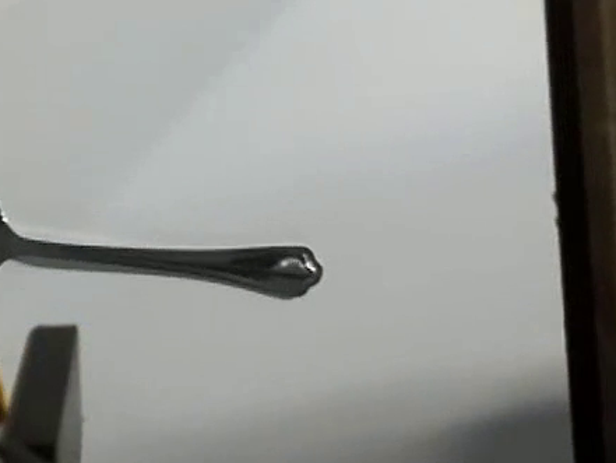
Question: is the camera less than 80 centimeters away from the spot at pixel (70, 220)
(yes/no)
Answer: Yes

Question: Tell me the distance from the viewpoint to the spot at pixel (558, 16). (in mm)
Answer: 554

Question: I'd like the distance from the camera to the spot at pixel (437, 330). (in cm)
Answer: 41.2

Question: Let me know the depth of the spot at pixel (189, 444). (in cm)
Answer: 39.3

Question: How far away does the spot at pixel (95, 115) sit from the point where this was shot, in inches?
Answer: 14.4

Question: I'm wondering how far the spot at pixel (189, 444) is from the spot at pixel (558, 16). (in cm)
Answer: 30.5

